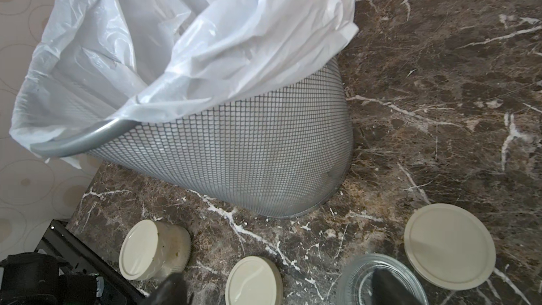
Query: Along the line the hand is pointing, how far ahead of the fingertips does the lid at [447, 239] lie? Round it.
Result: Approximately 13 centimetres.
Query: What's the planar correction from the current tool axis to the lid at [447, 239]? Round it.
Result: Right by 17 centimetres; down by 11 centimetres.
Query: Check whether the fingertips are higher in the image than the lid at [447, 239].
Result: No.
